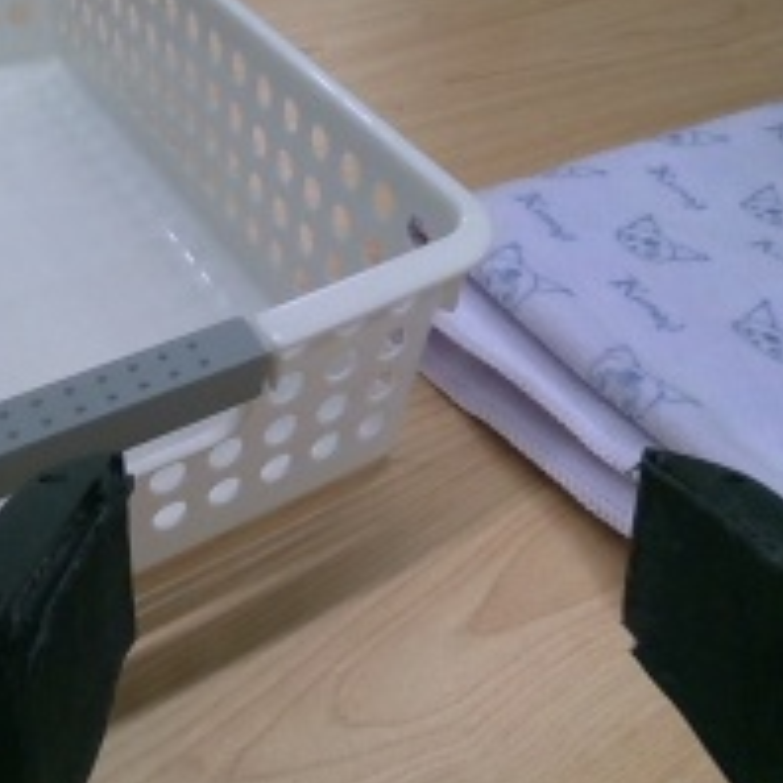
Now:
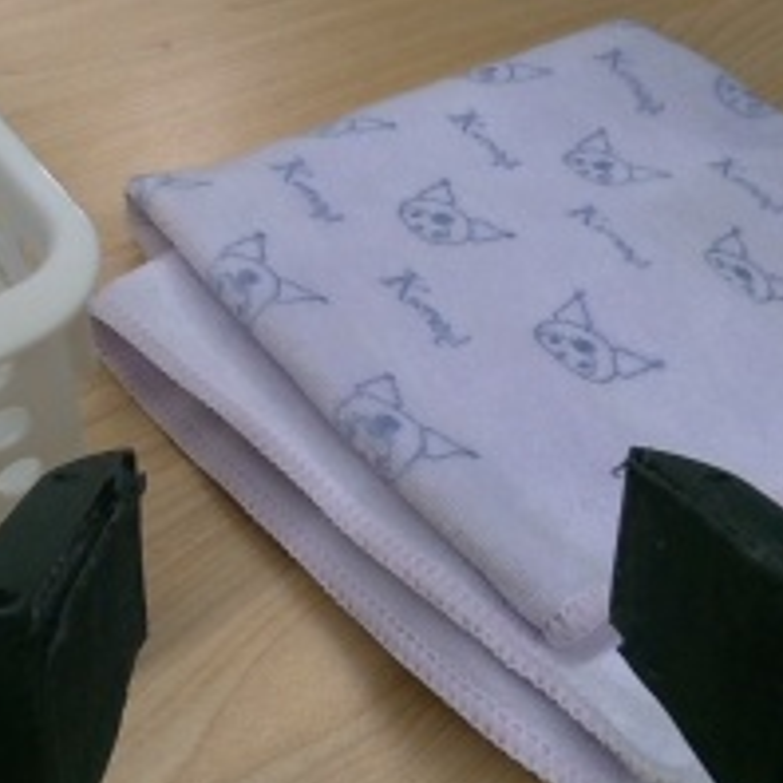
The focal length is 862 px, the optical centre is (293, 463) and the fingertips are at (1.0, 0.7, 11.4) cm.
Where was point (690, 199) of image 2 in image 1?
out of view
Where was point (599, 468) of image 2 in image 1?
out of view
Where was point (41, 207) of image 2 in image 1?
[446, 191]
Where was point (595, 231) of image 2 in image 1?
[773, 258]
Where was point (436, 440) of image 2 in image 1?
[670, 391]
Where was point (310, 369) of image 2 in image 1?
[567, 338]
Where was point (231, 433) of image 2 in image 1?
[503, 382]
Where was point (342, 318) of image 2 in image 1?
[585, 306]
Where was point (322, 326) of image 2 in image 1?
[572, 310]
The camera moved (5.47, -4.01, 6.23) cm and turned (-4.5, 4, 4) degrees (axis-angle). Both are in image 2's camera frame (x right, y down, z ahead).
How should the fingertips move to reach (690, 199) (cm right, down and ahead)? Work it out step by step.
Match in image 1: out of view, so can't triangulate
Depth by eye ~ 23.9 cm
Right of the camera = (x - centre x) * depth / focal length = (690 - 293) * 23.9 / 862 = 11.0 cm
Down from the camera = (y - centre y) * depth / focal length = (199 - 463) * 23.9 / 862 = -7.3 cm
Offset = (right, down, depth) - fingertips = (11.0, -7.3, 23.9) - (1.0, 0.7, 11.4) = (10.0, -8.0, 12.5) cm
Between the fingers? no
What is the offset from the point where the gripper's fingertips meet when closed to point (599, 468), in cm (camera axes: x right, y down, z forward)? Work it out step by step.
Match in image 1: out of view, so can't triangulate
Depth by eye ~ 18.0 cm
Right of the camera = (x - centre x) * depth / focal length = (599 - 293) * 18.0 / 862 = 6.4 cm
Down from the camera = (y - centre y) * depth / focal length = (468 - 463) * 18.0 / 862 = 0.1 cm
Offset = (right, down, depth) - fingertips = (6.4, 0.1, 18.0) - (1.0, 0.7, 11.4) = (5.4, -0.6, 6.6) cm
Between the fingers? no
